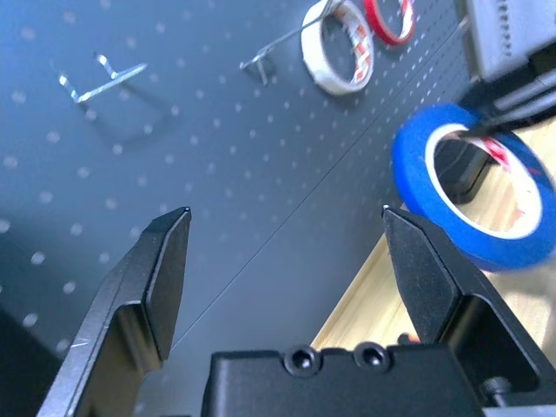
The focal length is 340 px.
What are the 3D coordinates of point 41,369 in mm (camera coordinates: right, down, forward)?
(-134, 90, 193)

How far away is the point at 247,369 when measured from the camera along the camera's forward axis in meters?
0.060

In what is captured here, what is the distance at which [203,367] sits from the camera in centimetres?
27.1

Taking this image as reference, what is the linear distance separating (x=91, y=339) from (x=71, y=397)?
0.040ft

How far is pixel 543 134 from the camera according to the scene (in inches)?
21.70

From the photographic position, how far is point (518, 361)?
0.070 m

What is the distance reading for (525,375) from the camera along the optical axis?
2.69 inches

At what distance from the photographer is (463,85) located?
635 millimetres

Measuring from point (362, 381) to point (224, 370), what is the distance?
2.4 centimetres

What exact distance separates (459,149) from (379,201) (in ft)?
0.542

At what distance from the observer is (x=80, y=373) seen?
0.207 ft

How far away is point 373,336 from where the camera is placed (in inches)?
13.66

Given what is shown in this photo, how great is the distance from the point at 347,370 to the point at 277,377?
0.012m

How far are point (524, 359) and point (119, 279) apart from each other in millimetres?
91

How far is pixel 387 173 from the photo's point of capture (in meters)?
0.461

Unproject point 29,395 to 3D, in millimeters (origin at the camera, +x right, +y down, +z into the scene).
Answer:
(-138, 103, 189)

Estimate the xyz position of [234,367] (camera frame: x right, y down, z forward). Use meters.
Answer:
(-0.008, 0.027, 0.060)
